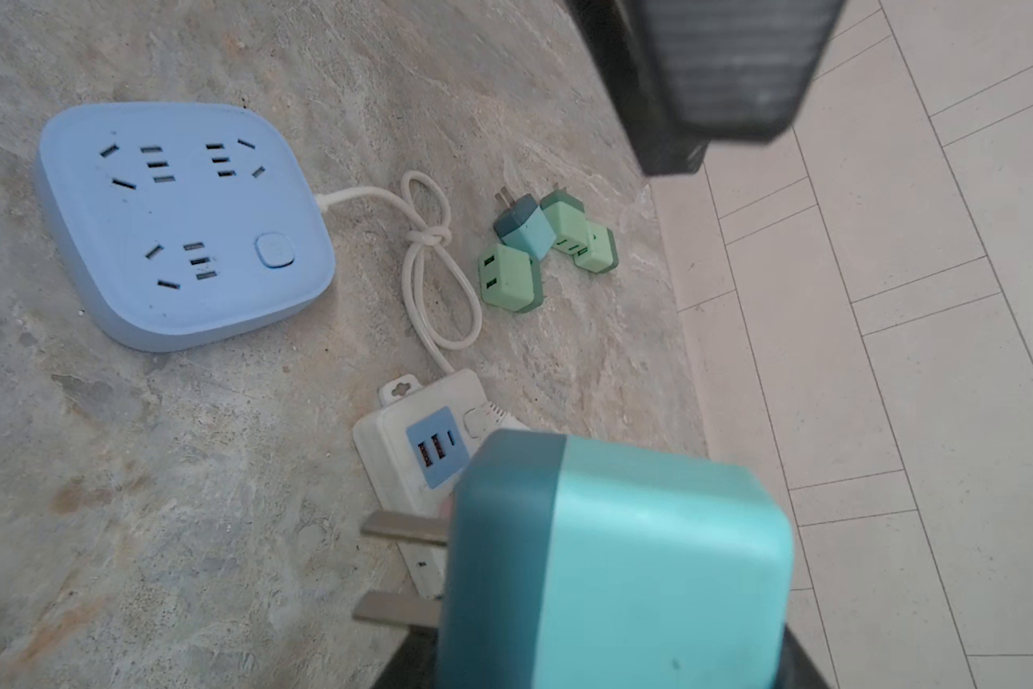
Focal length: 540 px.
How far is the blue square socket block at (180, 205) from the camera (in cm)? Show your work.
Physical size ≈ 10.5 cm
Edges: (144, 102), (226, 336)
Apparent size = sqrt((226 - 144)^2 + (336 - 102)^2) = 248 px
Depth = focal length * physical size / apparent size = 540 * 10.5 / 248 = 22.9 cm
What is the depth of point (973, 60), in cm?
57.6
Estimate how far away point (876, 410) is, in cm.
56.7
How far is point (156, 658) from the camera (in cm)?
21.1
